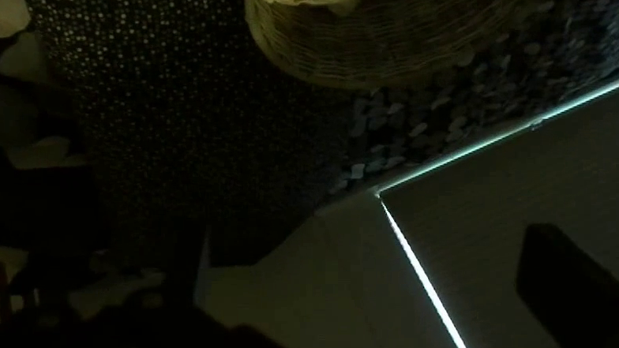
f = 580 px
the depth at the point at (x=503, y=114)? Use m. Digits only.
1.252

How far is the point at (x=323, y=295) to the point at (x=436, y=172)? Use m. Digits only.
0.378

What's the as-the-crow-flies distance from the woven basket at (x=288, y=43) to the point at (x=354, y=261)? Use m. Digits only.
0.822

